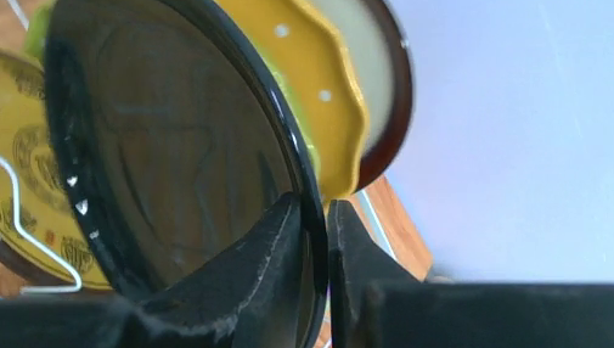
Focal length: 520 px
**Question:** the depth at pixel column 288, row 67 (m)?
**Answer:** 0.303 m.

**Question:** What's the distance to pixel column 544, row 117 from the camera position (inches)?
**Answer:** 18.0 in.

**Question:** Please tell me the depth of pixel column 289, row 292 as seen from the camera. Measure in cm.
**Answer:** 9.5 cm.

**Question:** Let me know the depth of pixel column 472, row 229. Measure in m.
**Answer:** 0.630 m.

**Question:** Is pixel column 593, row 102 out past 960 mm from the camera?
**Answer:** No.

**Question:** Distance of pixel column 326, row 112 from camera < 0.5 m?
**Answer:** Yes.

